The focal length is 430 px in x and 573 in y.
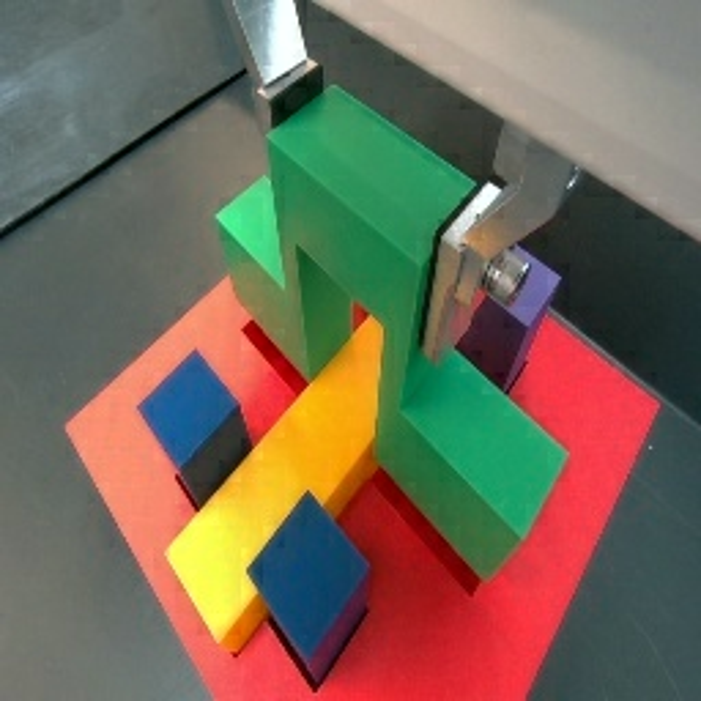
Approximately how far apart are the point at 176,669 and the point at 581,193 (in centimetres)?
31.5

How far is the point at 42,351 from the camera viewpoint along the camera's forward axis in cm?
31.6

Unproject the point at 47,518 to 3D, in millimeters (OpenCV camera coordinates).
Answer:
(-183, 79, 262)

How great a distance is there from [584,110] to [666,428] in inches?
11.37

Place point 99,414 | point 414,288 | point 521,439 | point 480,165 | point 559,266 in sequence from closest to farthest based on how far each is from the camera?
point 414,288
point 521,439
point 99,414
point 559,266
point 480,165

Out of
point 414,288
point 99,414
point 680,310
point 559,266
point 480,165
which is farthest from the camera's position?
point 480,165

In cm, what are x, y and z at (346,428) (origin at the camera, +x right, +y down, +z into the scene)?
(0.2, 2.7, 19.5)

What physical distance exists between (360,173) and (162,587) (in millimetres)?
163

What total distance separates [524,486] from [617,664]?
146 mm

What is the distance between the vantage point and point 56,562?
251 millimetres

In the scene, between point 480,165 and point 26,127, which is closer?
point 480,165

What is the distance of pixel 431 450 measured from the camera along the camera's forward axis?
0.154m

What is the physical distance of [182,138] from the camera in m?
0.425

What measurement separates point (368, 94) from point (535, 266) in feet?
0.846

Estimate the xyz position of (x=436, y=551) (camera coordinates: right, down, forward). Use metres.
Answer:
(0.052, 0.084, 0.237)

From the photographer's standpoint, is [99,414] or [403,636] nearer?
[403,636]

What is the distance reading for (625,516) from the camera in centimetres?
25.7

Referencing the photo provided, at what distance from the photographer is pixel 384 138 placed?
5.33 inches

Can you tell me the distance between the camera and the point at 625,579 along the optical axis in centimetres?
24.2

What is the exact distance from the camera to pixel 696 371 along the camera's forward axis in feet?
0.875

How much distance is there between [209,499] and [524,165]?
16.1cm

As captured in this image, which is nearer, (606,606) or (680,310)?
(606,606)

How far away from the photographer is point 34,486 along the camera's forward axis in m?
0.272
